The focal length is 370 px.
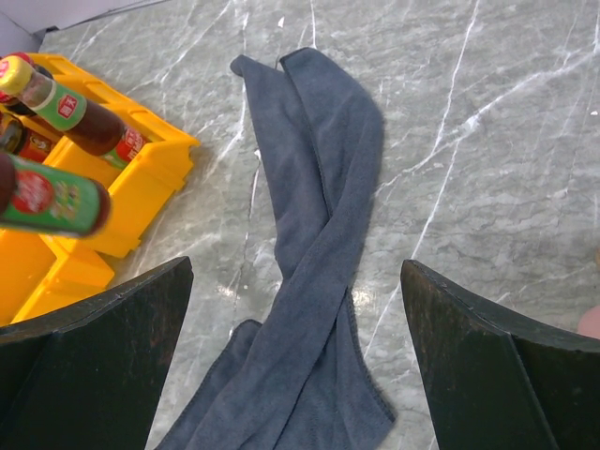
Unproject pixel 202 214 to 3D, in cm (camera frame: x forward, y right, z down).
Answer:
(43.5, -12.2, -1.0)

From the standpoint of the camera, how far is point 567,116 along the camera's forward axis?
336mm

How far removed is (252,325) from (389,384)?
13.9cm

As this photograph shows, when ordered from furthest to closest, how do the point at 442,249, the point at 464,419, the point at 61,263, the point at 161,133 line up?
the point at 161,133, the point at 61,263, the point at 442,249, the point at 464,419

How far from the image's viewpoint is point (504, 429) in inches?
2.85

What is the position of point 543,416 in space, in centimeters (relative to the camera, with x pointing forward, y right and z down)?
(6.1, 4.0, 3.2)

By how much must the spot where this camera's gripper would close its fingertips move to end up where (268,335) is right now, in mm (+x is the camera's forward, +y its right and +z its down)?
(183, -29, 83)

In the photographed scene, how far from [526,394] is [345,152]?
0.34m

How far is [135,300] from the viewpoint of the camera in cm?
10.4

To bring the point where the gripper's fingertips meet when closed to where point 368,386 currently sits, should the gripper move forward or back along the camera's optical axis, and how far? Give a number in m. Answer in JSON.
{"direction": "forward", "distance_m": 0.160}

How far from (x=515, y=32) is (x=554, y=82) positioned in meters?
0.07

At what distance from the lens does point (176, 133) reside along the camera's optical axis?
442 mm

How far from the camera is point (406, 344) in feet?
1.05

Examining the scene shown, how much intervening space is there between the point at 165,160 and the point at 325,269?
0.735 feet

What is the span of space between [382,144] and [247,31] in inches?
10.91

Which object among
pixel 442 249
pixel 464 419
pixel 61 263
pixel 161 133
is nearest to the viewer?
pixel 464 419

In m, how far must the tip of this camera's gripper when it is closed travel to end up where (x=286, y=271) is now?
0.21

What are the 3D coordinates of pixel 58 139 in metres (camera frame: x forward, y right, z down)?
(0.480, -0.326, -0.110)

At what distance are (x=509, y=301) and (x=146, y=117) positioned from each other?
0.45 metres

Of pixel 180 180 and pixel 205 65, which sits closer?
pixel 180 180

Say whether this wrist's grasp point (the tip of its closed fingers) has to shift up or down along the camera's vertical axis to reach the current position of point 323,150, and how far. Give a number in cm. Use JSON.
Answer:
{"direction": "up", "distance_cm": 9.6}

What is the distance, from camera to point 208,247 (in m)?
0.42

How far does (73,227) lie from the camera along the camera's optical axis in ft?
0.94

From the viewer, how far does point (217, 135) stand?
0.47 metres

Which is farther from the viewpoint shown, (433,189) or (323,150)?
(323,150)

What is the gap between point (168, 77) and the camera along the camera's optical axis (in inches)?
21.07

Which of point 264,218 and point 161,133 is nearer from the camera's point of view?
point 264,218
